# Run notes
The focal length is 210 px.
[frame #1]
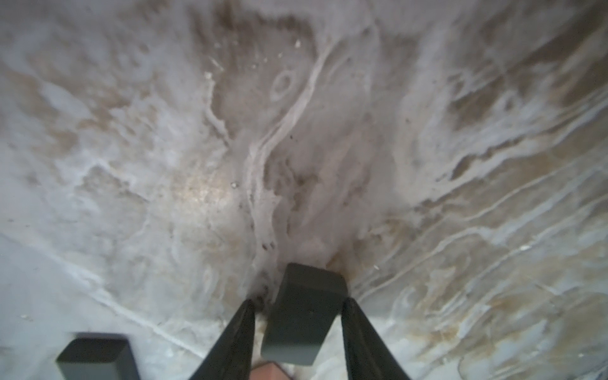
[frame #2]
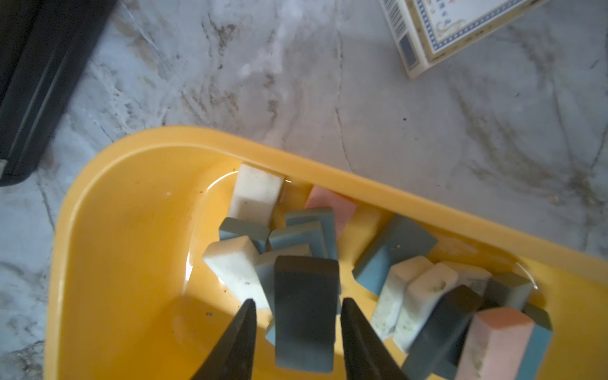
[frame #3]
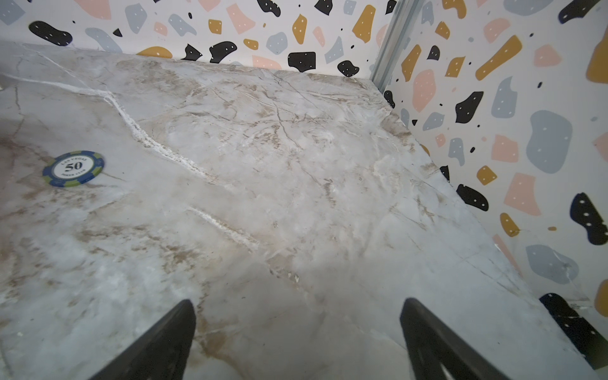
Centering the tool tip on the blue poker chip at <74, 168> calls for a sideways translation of 7.6 inches left.
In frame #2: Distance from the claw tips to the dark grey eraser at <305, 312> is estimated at 0.6 inches.
